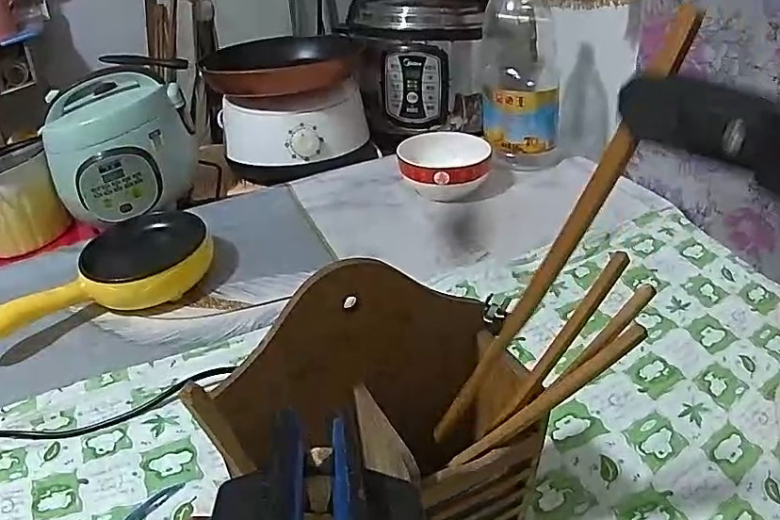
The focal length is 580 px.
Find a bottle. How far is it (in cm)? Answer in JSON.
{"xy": [520, 67], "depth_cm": 70.0}
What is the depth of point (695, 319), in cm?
45.2
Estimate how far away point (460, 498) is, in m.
0.255
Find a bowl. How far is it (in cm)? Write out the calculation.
Location: (443, 162)
Edge pixels: (397, 167), (494, 167)
Span in the image = 494 - 397 = 97 px
True span ~ 12.0 cm
Distance from the camera = focal length * true span / span in the image = 580 * 12.0 / 97 = 71.8 cm
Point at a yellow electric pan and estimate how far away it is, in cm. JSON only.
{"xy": [147, 262], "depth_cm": 58.5}
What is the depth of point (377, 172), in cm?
79.6
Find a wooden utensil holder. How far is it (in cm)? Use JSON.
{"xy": [374, 321], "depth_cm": 26.0}
